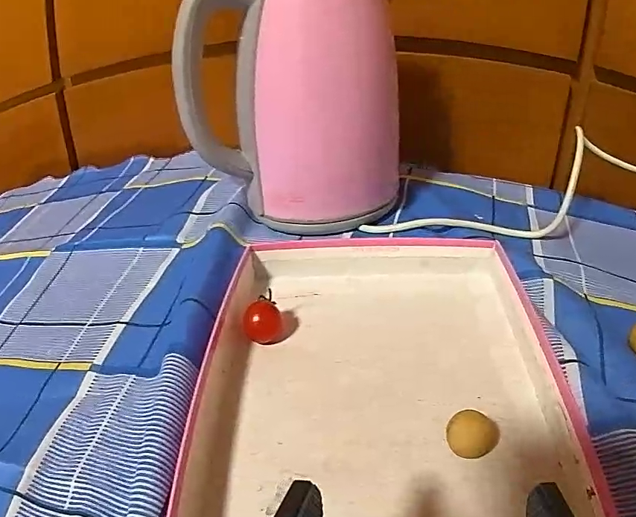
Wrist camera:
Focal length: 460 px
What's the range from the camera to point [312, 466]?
I'd estimate 0.207 m.
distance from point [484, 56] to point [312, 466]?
Just about 0.459 m.
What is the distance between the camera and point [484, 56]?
I'd say 0.463 m.
